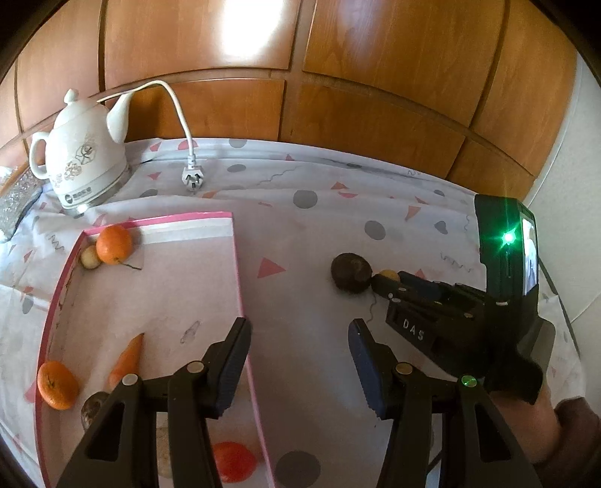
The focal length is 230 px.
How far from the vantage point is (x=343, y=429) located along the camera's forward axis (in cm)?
13.1

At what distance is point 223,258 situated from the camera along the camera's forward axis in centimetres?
21.0

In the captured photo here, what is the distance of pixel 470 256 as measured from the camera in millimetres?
298

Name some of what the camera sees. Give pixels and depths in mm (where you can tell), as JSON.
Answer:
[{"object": "white ceramic kettle", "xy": [85, 165]}, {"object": "carrot", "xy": [127, 360], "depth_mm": 121}, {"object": "wooden panelled wall", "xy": [300, 75], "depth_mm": 287}, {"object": "glittery box", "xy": [16, 202]}, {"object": "dark fruit", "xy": [351, 270], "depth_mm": 208}, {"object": "tomato", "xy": [235, 461]}]

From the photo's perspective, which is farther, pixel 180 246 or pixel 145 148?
pixel 145 148

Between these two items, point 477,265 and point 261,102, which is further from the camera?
point 261,102

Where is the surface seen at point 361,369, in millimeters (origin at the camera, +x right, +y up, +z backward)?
(27, -46, -88)

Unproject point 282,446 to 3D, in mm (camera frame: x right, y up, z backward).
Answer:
(-10, -124, -118)

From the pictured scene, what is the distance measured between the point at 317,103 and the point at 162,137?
0.961 feet

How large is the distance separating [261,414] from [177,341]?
3.27 inches

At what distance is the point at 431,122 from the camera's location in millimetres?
335

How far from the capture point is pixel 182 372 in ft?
0.226

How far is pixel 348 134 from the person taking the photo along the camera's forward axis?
36.9 centimetres

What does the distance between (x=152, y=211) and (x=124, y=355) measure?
0.557ft

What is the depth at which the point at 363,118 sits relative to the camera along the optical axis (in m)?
0.343

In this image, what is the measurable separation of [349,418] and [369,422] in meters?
0.016

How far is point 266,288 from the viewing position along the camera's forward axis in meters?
0.202
